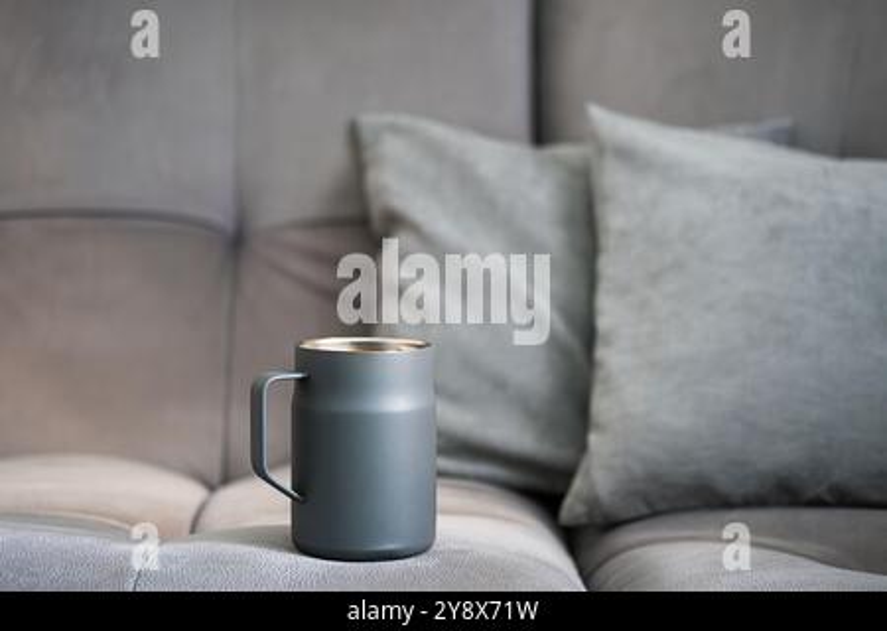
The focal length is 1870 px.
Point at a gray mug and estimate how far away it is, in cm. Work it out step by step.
Pixel: (357, 446)
Edge pixels: (349, 338), (363, 559)
Apparent size = sqrt((363 - 349)^2 + (559 - 338)^2) = 221 px
True size: about 13.5 cm
Distance from the camera = focal length * true size / apparent size = 1870 * 13.5 / 221 = 114.2 cm
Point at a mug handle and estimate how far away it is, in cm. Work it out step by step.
Pixel: (261, 428)
Edge pixels: (265, 373), (269, 484)
Apparent size = sqrt((269 - 265)^2 + (484 - 373)^2) = 111 px
True size: about 6.9 cm
Distance from the camera = focal length * true size / apparent size = 1870 * 6.9 / 111 = 116.2 cm
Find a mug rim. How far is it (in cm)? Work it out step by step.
Pixel: (363, 344)
Edge pixels: (298, 344), (430, 346)
Apparent size = sqrt((430 - 298)^2 + (346 - 344)^2) = 132 px
True size: about 8.5 cm
Distance from the camera = focal length * true size / apparent size = 1870 * 8.5 / 132 = 120.4 cm
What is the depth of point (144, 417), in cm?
163.2
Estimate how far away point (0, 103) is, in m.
1.687
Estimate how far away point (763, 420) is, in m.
1.421
